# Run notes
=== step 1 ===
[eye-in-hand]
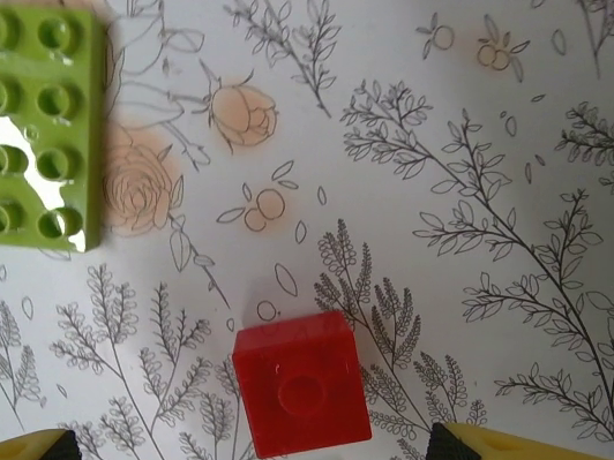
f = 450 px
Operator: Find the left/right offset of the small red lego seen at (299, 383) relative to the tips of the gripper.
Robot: 1.2 centimetres to the right
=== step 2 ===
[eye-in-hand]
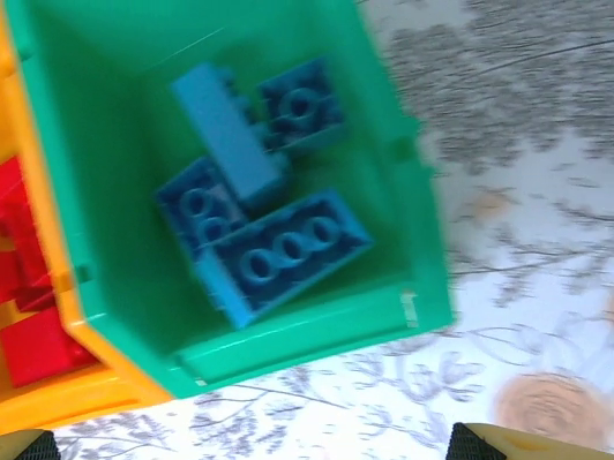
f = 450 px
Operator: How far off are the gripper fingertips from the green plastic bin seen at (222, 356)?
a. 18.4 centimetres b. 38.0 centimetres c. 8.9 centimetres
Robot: c
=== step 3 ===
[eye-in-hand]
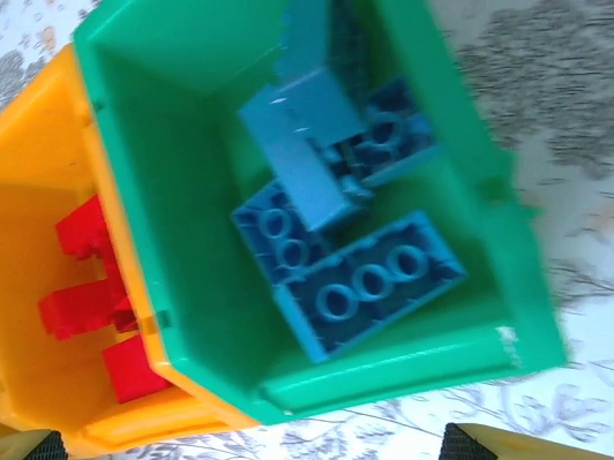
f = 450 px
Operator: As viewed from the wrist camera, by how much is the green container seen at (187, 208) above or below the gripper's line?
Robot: 1.7 centimetres up
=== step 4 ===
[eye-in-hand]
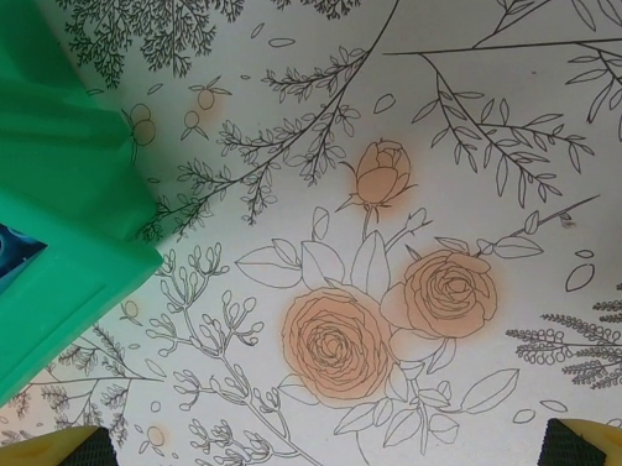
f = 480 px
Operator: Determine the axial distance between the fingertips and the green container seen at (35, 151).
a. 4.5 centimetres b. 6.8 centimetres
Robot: b
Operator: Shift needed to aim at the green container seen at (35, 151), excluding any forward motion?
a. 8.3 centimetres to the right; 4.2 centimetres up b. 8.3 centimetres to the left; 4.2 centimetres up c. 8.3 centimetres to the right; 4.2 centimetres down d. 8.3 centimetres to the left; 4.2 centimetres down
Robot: b
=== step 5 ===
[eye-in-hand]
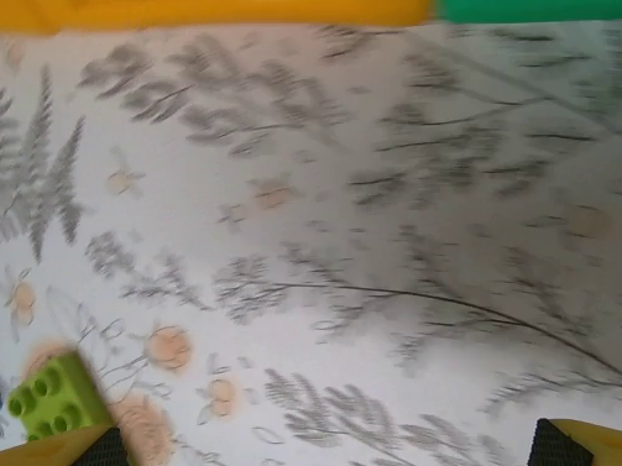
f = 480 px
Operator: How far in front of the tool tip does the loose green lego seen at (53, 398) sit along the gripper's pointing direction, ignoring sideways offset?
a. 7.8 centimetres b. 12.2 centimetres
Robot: a
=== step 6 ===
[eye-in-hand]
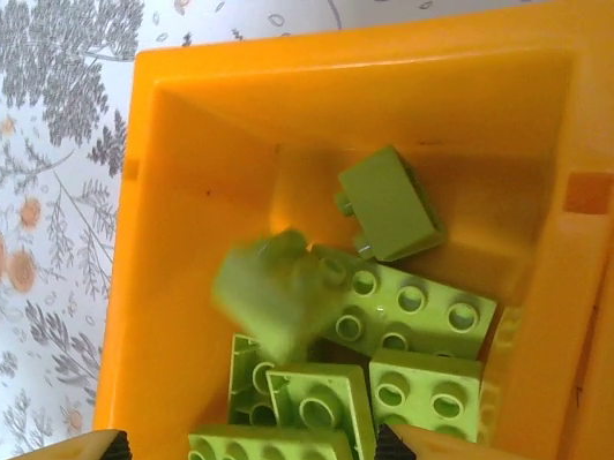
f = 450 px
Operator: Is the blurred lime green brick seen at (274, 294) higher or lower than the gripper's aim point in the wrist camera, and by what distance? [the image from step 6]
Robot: 0.5 centimetres up
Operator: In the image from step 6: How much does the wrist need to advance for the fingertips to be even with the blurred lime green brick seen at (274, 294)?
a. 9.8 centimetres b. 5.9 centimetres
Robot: b
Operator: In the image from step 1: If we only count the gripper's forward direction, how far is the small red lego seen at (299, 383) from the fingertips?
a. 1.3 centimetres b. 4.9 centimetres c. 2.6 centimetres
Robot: c
